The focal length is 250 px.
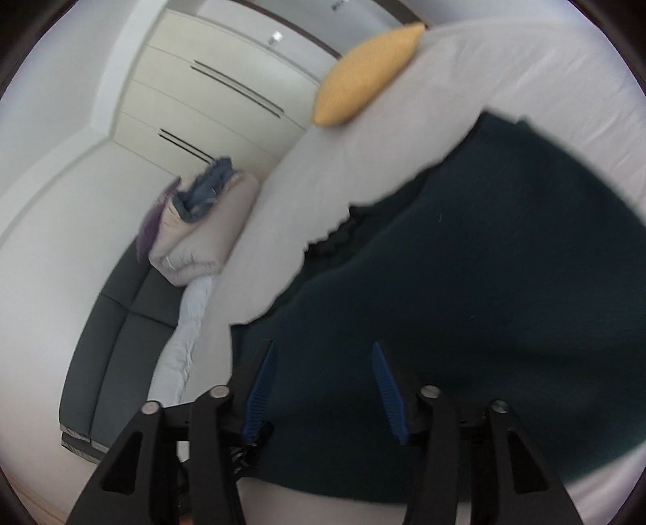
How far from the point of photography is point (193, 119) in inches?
79.28

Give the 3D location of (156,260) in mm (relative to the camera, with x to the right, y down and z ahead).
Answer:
(-1102, -102, 1378)

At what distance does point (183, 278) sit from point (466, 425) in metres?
1.690

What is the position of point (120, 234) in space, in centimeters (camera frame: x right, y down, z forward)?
(-184.8, -38.0, 168.3)

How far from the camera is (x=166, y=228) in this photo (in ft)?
3.793

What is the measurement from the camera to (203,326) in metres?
1.039

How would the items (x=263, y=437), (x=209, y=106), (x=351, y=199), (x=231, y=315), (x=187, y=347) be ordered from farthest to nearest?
(x=209, y=106), (x=187, y=347), (x=231, y=315), (x=351, y=199), (x=263, y=437)

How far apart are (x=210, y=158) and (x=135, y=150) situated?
106.4 cm

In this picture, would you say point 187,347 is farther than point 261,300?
Yes

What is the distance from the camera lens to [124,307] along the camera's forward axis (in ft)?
4.180

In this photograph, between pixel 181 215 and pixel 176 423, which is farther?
pixel 181 215

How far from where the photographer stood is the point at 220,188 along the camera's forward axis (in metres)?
1.319

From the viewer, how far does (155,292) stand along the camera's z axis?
145.2 centimetres

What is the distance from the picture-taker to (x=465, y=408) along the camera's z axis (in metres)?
0.072

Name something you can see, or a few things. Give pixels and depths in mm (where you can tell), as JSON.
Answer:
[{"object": "dark sofa", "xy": [121, 323], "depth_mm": 1220}, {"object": "garment", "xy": [485, 283]}]

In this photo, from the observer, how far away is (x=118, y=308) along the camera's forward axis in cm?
124.3

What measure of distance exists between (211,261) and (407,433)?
4.371ft

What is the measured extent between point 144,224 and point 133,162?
1.789m
